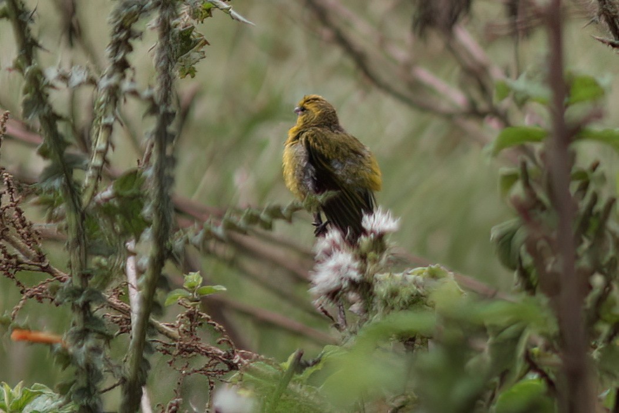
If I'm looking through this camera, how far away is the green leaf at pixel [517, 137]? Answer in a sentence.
The distance between the lens and the green leaf at pixel [517, 137] is 0.906 m.

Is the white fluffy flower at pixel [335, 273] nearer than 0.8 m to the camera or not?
no

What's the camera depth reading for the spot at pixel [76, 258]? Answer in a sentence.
From the look of it, the spot at pixel [76, 258] is 0.940 m from the camera.

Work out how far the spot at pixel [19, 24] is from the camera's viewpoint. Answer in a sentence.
The distance between the lens and the spot at pixel [19, 24] is 0.944 m.

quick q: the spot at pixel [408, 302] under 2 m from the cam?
yes

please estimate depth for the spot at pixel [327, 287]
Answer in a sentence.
The estimated depth of the spot at pixel [327, 287] from the camera is 1.014 m.

